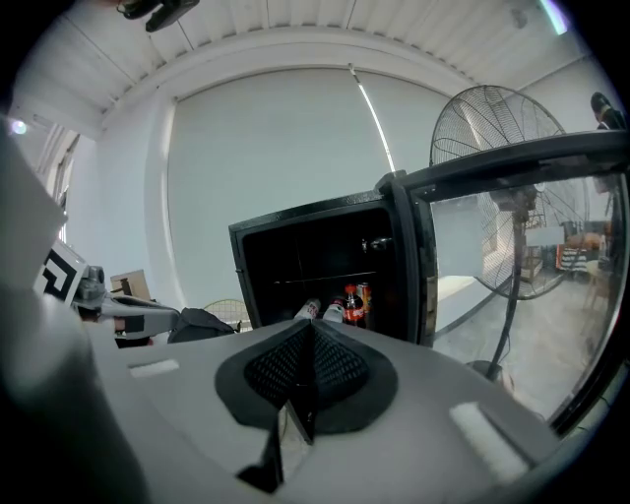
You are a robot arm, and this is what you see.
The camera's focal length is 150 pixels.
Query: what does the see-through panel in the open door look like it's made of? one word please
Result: glass
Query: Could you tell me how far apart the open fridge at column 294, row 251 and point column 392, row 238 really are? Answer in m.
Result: 0.42
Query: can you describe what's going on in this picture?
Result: a wide fisheye view from a gripper shows a black cabinet like a mini fridge with its door swung open and a few drinks inside. a big black standing fan is on the right, partly seen through the door. there's some clutter on the left, and the walls behind are pale.
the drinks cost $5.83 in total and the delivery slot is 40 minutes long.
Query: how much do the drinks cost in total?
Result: the drinks cost $5.83 in total.
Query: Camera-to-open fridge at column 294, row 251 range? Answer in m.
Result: 0.62
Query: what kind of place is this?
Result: it's an indoor room with pale walls and a ribbed white ceiling, a bit like a workshop or lab.
